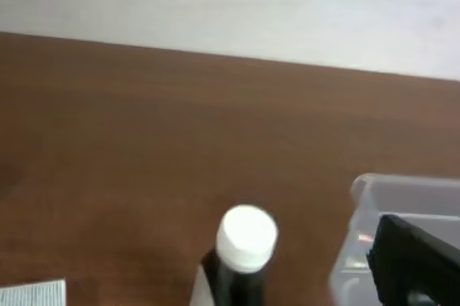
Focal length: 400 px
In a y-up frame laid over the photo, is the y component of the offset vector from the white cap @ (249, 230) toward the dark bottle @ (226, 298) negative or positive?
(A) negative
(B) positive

(A) negative

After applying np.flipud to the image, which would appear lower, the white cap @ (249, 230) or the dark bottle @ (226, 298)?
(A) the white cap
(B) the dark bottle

(A) the white cap

